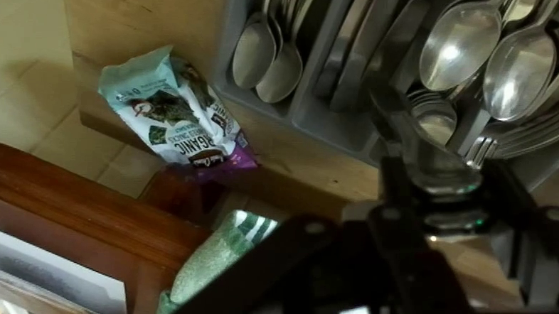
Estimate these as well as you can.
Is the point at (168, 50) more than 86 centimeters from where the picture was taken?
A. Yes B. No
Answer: B
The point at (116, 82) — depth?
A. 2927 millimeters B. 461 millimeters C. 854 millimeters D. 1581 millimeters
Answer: B
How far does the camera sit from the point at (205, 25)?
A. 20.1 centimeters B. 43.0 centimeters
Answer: B
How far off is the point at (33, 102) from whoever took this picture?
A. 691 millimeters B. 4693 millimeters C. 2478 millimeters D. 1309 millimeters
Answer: A
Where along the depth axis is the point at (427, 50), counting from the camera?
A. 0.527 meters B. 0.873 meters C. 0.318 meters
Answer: C
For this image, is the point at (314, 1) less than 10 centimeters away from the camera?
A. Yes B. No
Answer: B
